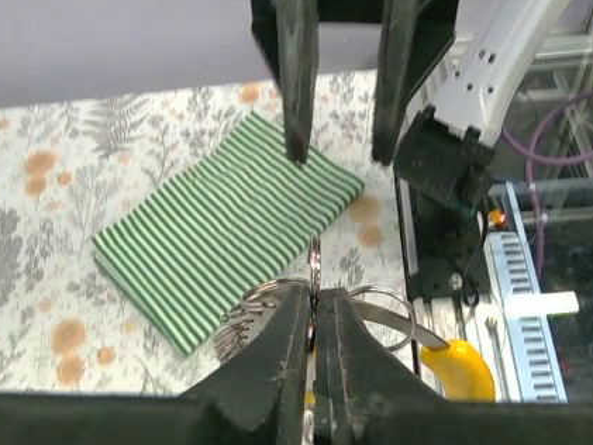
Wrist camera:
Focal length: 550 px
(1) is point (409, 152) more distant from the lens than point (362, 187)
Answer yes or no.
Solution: No.
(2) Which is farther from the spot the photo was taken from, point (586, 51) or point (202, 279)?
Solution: Point (586, 51).
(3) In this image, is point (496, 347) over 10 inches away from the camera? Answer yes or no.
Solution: Yes.
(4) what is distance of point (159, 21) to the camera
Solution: ~31 inches.
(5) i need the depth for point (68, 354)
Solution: ~23 inches.
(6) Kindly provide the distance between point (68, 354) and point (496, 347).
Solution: ~17 inches.
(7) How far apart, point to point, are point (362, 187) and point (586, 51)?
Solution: ~15 inches.
